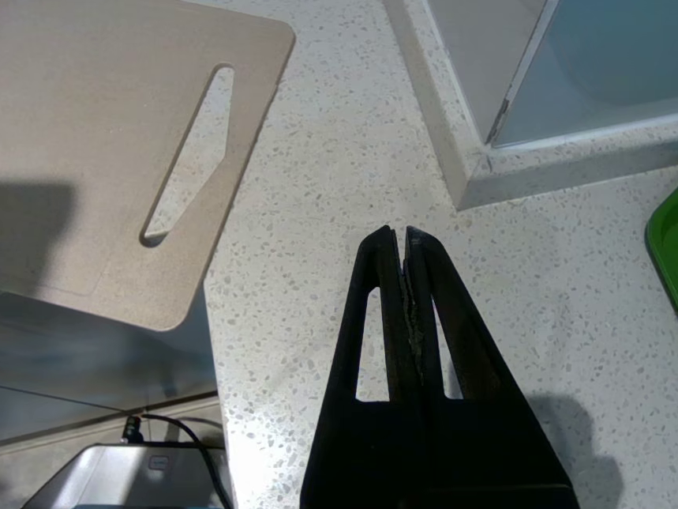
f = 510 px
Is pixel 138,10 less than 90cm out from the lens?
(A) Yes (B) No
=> (A)
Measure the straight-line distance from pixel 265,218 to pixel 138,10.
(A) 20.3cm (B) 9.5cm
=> (A)
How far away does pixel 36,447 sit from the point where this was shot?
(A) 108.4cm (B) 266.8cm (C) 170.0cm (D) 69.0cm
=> (A)
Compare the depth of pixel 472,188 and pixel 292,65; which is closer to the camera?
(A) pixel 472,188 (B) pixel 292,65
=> (A)
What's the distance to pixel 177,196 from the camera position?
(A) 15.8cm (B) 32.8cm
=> (B)
